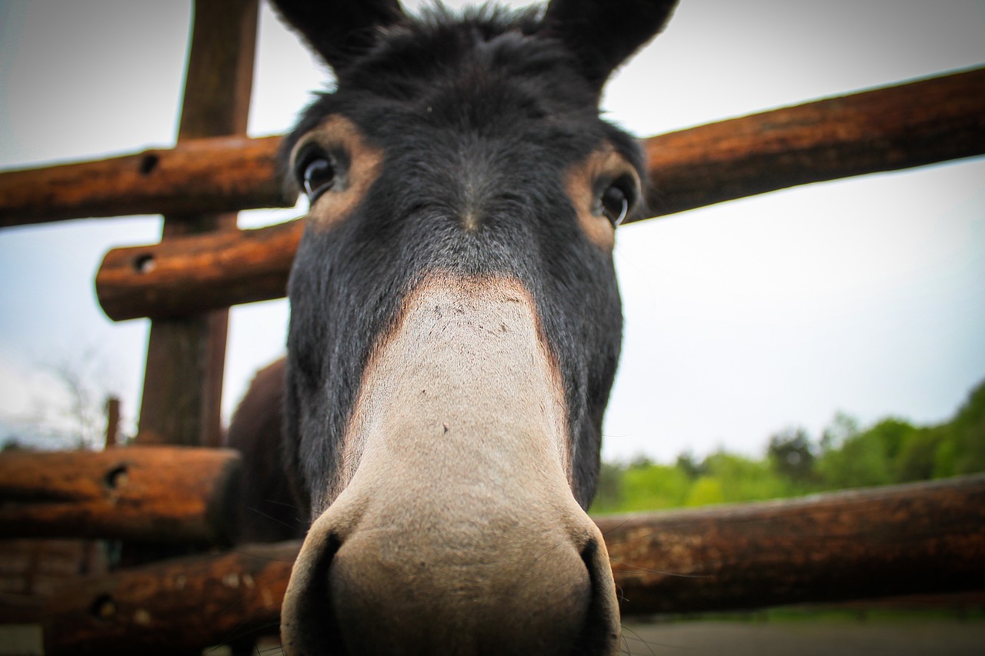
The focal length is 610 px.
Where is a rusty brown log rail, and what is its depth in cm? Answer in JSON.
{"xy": [198, 273], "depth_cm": 89.6}
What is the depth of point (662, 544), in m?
0.670
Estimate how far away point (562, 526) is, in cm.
33.5
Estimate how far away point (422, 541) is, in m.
0.317
